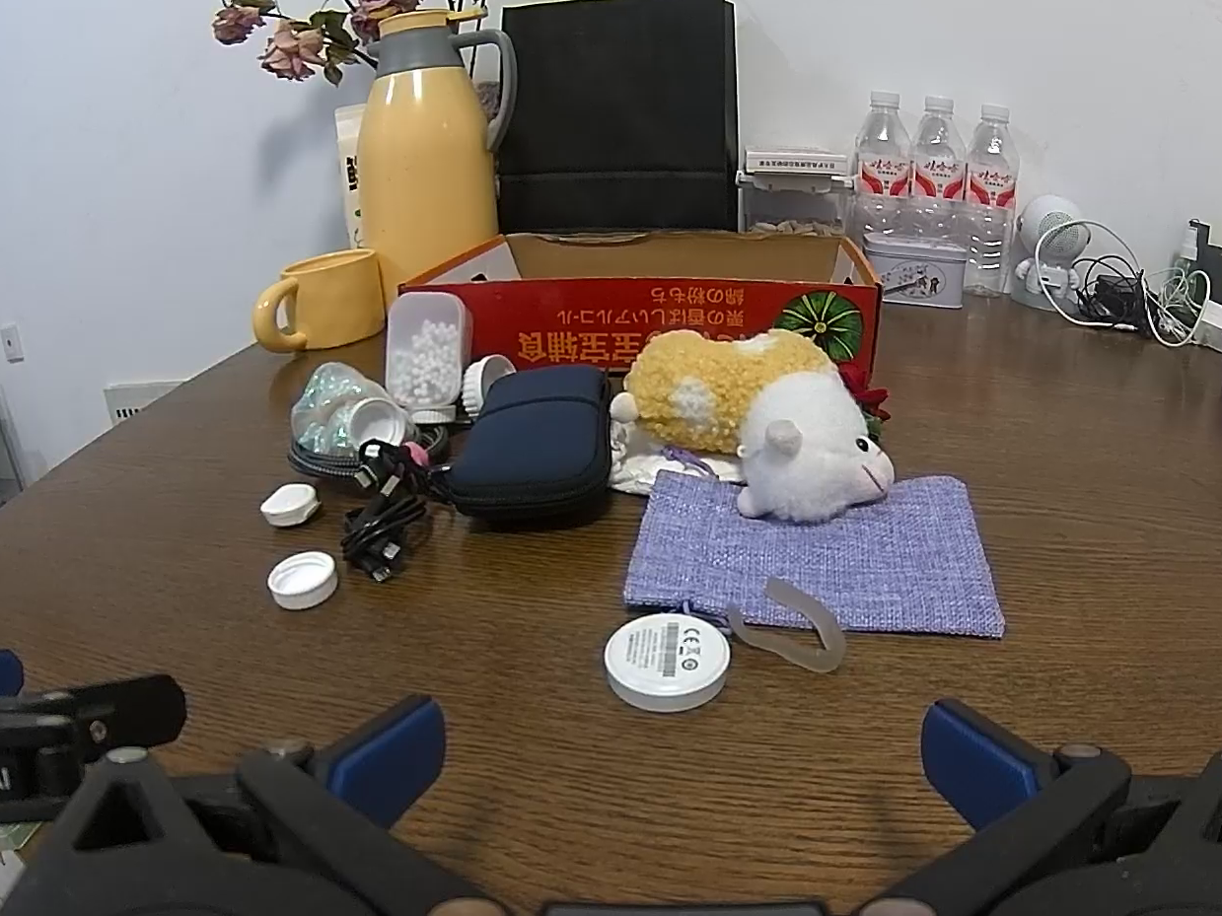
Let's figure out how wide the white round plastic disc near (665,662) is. 40 millimetres.
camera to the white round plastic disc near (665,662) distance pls 235 millimetres.
